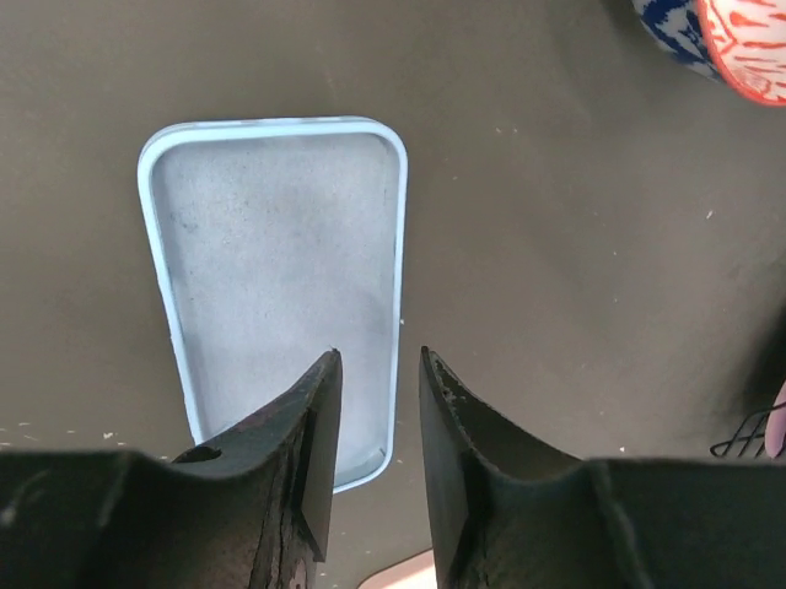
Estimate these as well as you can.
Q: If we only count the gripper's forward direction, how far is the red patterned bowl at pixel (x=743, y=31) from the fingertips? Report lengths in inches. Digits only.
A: 3.6
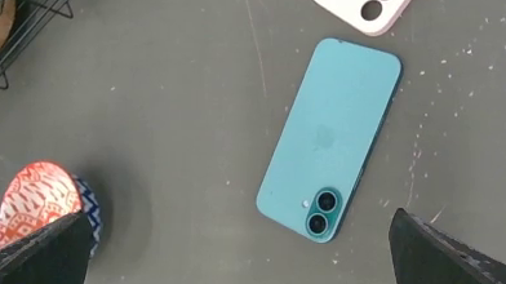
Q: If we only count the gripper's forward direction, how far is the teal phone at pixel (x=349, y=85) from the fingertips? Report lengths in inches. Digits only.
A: 7.9
